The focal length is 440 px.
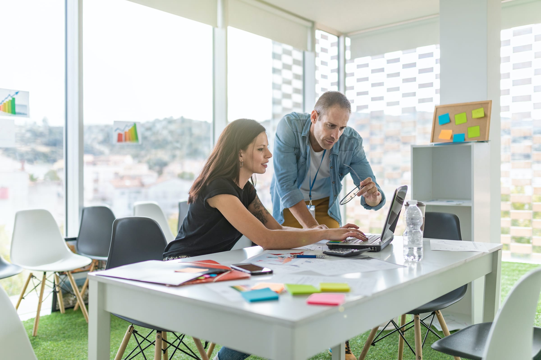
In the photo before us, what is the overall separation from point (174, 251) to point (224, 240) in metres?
0.23

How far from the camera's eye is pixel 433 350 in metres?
2.79

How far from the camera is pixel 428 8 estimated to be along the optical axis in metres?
5.09

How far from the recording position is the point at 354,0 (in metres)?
4.90

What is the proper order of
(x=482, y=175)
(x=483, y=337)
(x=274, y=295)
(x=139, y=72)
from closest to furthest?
(x=274, y=295) < (x=483, y=337) < (x=482, y=175) < (x=139, y=72)

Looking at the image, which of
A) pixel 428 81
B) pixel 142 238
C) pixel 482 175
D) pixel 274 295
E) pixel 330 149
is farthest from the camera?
pixel 428 81

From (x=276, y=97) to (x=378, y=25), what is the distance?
1668 mm

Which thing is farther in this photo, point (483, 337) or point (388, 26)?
point (388, 26)

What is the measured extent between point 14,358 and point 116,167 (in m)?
2.82

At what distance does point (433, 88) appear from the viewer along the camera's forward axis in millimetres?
5320

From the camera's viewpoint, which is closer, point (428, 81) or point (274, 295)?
point (274, 295)

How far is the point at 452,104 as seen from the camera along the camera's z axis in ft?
11.7

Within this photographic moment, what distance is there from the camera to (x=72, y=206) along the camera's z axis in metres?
3.81

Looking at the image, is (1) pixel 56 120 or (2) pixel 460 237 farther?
(1) pixel 56 120

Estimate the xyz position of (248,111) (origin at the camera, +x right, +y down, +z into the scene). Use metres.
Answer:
(-0.26, -0.79, 5.08)

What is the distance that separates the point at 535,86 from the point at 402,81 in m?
1.46

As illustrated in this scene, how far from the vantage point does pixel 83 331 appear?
3.07m

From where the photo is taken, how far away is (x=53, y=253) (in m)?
3.40

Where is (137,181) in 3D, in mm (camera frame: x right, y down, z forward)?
(-1258, 14, 4156)

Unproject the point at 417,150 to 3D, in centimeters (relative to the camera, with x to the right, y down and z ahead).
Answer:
(122, -25, 364)

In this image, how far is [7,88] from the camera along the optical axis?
338 cm

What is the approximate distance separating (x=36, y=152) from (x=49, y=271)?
0.98m

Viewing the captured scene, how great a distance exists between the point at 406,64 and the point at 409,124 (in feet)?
2.47
